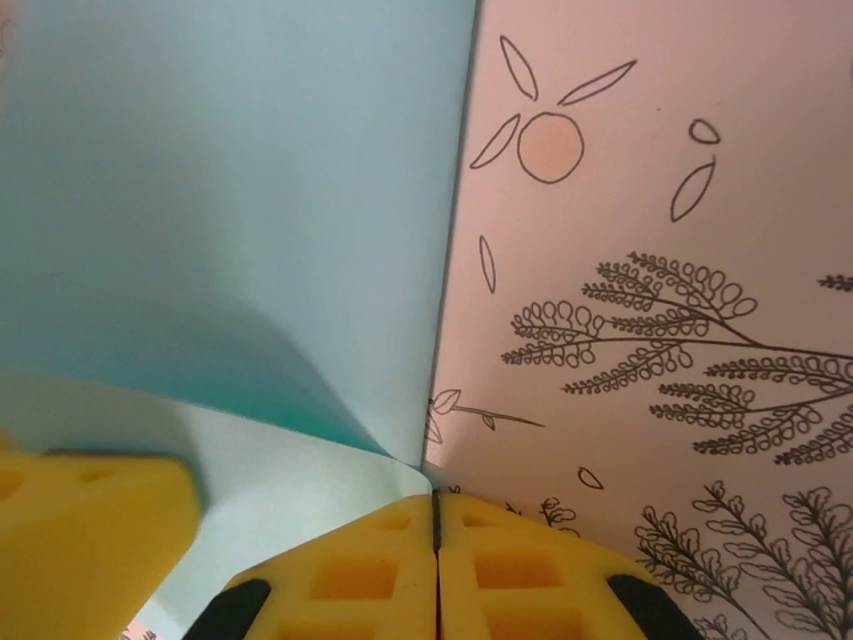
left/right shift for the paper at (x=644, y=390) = right: 28 mm
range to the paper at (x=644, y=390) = 72 mm
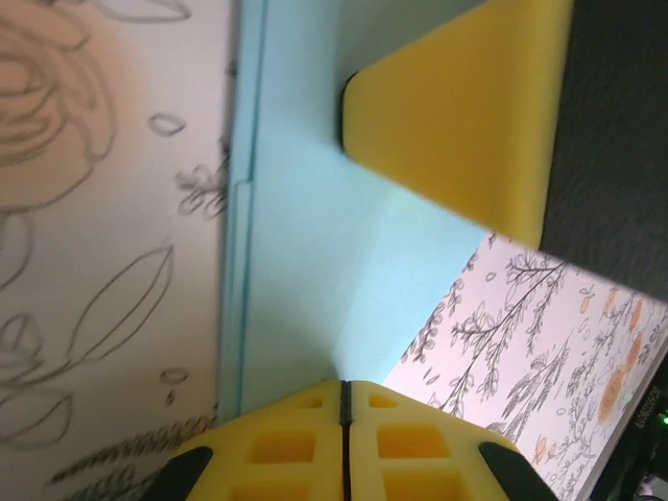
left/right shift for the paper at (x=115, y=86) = left: 31 mm
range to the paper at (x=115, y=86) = 54 mm
